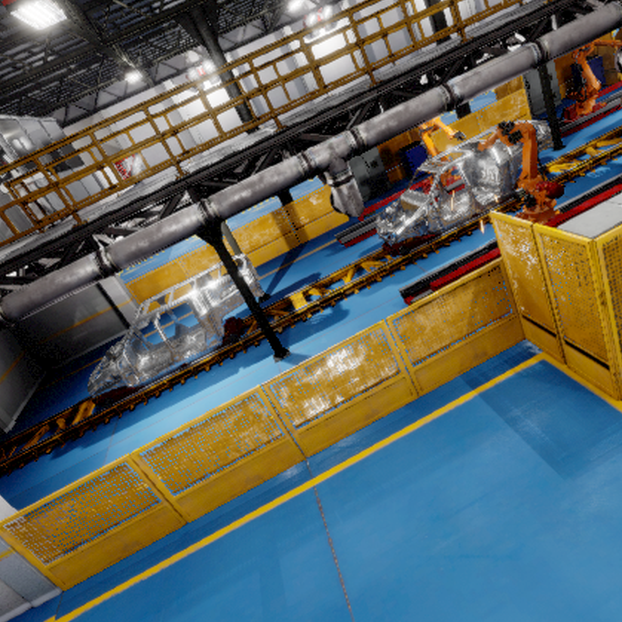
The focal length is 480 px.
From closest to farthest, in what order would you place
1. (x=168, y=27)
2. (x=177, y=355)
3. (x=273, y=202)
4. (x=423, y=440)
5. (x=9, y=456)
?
(x=423, y=440)
(x=177, y=355)
(x=9, y=456)
(x=168, y=27)
(x=273, y=202)

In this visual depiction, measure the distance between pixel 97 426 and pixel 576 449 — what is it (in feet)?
34.2

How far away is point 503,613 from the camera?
4.24 meters

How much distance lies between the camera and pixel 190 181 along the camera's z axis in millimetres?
9012

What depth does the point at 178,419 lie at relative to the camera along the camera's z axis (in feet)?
33.7

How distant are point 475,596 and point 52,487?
890cm

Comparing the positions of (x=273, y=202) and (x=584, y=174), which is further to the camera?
(x=273, y=202)

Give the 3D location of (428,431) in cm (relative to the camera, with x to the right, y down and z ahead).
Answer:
(170, 173, 666)

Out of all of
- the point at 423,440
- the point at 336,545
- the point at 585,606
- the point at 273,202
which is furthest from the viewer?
the point at 273,202

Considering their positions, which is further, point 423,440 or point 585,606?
point 423,440

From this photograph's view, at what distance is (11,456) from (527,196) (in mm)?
12983

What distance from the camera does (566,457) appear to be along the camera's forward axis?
527 centimetres

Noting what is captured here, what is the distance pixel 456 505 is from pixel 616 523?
1667mm

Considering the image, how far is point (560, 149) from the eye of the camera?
14.2 meters

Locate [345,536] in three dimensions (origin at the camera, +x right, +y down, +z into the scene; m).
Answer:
(0.44, 2.78, 5.81)

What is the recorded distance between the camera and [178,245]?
27.7 metres

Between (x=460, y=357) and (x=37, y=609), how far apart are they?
725 centimetres

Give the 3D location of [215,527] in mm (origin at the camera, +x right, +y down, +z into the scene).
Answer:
(-1336, 3132, 6991)

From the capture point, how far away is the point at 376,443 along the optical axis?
694 cm

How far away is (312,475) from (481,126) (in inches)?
598

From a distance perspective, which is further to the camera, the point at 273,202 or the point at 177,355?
the point at 273,202

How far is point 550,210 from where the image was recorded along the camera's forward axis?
937cm

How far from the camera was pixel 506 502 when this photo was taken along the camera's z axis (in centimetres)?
516
